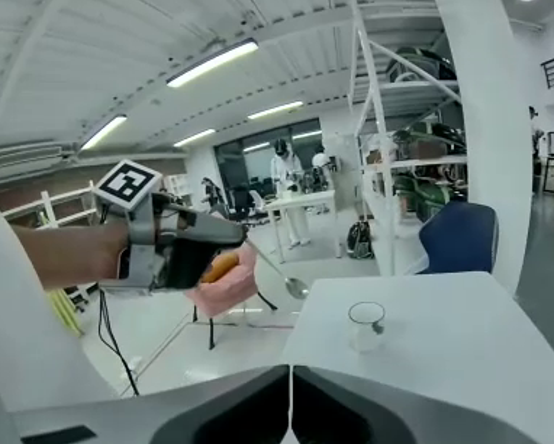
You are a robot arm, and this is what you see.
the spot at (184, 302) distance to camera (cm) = 232.4
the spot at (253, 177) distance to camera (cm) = 566.1
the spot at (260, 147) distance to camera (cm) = 559.0
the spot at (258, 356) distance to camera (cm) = 131.2
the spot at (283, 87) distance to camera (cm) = 442.8
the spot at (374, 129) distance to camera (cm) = 237.8
